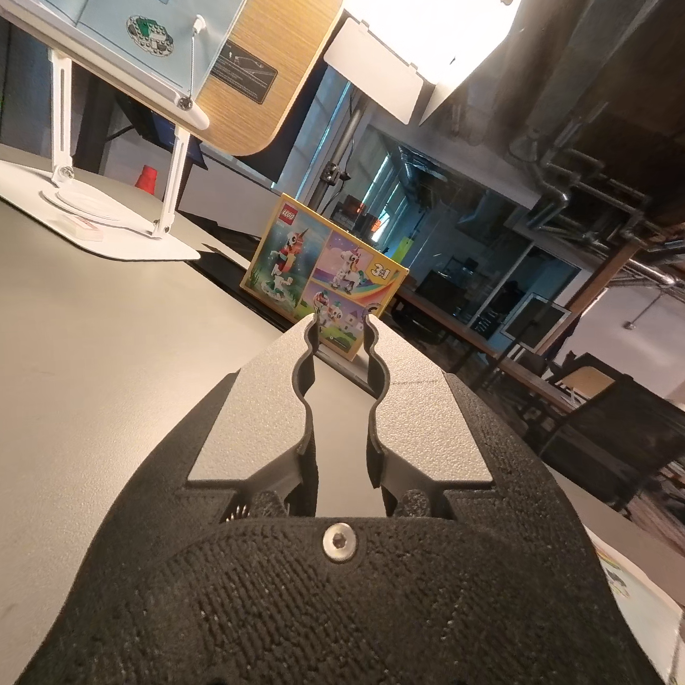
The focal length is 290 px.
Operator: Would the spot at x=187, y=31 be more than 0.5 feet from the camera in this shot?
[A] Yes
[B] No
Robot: A
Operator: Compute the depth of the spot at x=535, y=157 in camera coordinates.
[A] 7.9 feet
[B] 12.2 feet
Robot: B
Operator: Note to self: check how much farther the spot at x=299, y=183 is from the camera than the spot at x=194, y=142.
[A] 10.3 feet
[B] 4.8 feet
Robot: A
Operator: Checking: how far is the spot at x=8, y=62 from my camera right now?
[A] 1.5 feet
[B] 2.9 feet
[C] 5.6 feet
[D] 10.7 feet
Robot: C
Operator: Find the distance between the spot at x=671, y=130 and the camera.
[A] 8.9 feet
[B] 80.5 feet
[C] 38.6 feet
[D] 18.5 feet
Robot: A
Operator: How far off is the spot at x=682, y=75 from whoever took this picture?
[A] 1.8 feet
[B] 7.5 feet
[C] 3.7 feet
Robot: B
